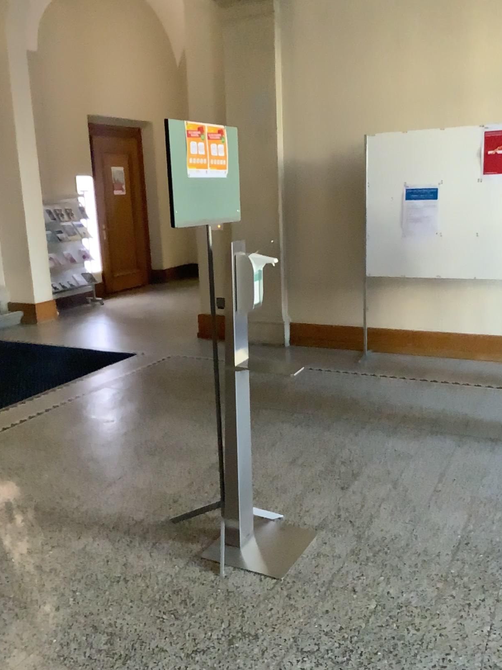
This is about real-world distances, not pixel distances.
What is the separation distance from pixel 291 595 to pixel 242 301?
1150 millimetres

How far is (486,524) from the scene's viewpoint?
302 centimetres

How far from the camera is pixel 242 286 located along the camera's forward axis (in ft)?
8.67

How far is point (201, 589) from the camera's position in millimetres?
2613

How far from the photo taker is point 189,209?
8.89 ft

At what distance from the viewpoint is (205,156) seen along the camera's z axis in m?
2.67

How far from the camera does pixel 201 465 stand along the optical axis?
3775 mm

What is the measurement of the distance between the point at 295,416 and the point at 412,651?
7.48 ft

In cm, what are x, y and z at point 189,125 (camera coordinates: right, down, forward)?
(-25, -84, 264)

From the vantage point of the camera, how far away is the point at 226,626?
94.2 inches

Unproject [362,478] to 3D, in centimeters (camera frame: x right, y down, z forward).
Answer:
(59, 76, 352)

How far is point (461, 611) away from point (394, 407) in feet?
7.29

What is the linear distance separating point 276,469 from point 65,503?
3.69ft

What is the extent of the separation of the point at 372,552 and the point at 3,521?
5.72ft

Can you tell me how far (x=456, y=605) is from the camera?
2.48m

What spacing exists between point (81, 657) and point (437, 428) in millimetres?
2654

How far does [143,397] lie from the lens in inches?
196

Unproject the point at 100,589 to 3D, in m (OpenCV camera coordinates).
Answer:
(-0.60, 1.01, 2.63)
